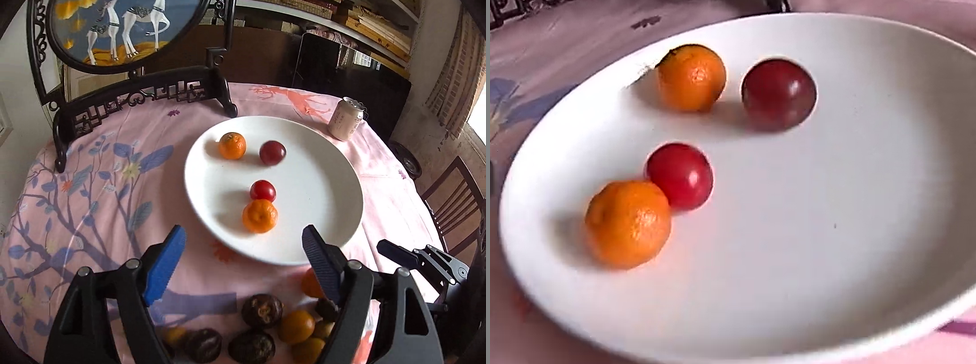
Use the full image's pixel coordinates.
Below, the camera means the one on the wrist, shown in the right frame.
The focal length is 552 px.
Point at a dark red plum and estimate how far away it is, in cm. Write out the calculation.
Position in the image: (779, 95)
Edges: (743, 106), (814, 82)
Apparent span = √((814 - 743)² + (106 - 82)²) = 75 px
True span ≈ 3.8 cm
Depth = focal length × true span / apparent span = 552 × 3.8 / 75 = 28.0 cm
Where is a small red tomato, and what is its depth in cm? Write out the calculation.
Position in the image: (681, 176)
Edges: (660, 147), (705, 202)
Apparent span = √((705 - 660)² + (202 - 147)²) = 71 px
True span ≈ 3.2 cm
Depth = focal length × true span / apparent span = 552 × 3.2 / 71 = 24.9 cm
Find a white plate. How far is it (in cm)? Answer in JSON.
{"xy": [899, 238], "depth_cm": 22.8}
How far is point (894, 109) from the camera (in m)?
0.291
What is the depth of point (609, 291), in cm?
22.1
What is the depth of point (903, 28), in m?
0.302
